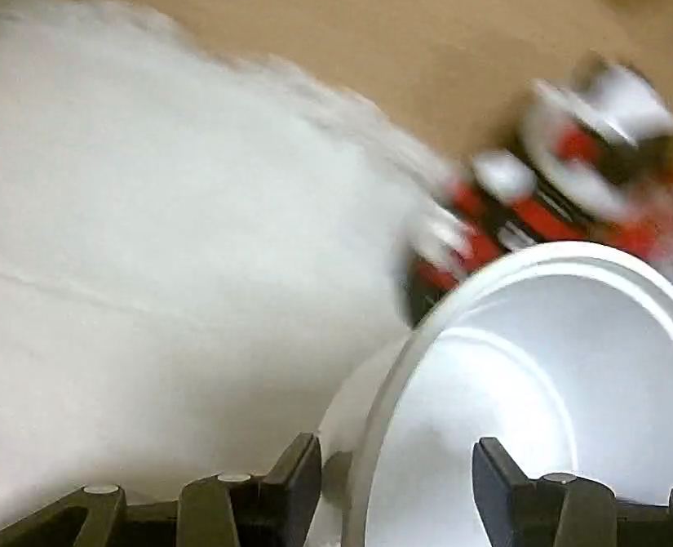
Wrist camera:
If I'm looking through this camera, how far away is pixel (220, 91) in inches? 15.7 inches
Looking at this photo, is pixel (198, 288) or pixel (544, 359) farther from where the picture was taken? pixel (198, 288)
In the actual world, pixel (151, 140) is how far from pixel (501, 4) in inches? 9.9 inches
Depth estimate for pixel (151, 140), please. Answer in inches. 14.7 inches
What's the camera's distance to pixel (657, 117) in inches? 12.4 inches
What distance separates pixel (501, 4) from the camera in inches? 15.0 inches
